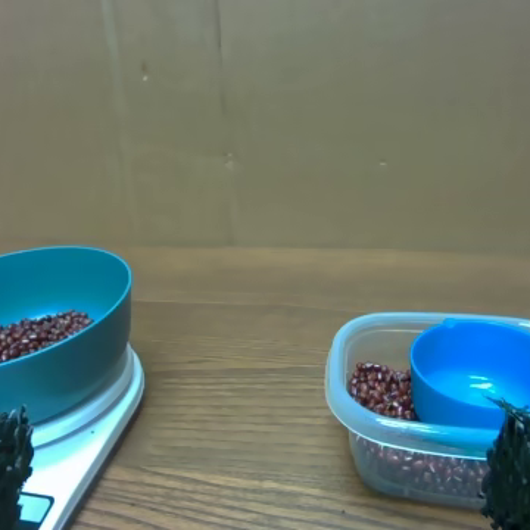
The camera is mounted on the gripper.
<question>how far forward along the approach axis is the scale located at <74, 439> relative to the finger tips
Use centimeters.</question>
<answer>16.4 centimeters forward.</answer>
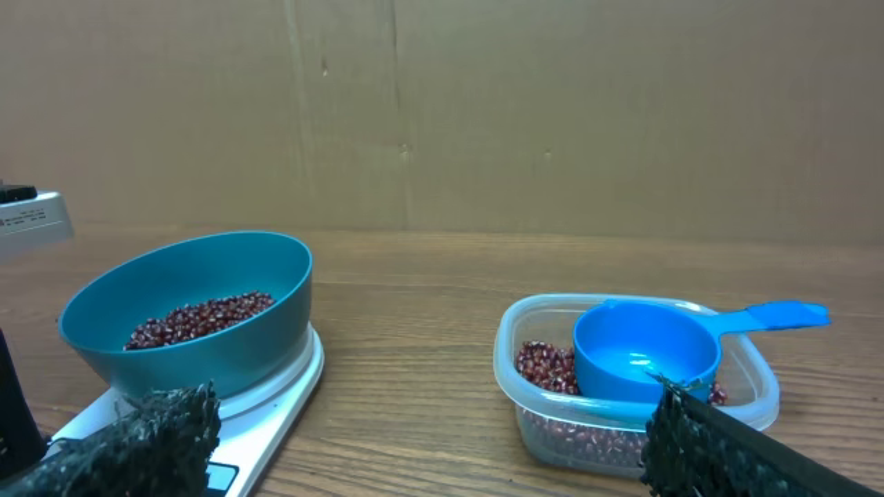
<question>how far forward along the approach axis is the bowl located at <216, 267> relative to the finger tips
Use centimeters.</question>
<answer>28.6 centimeters forward.</answer>
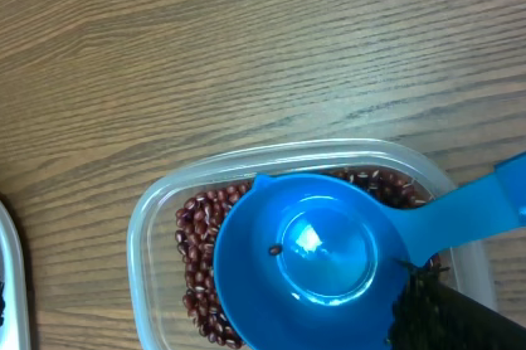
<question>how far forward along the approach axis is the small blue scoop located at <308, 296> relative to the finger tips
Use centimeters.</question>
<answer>7.7 centimeters forward.</answer>
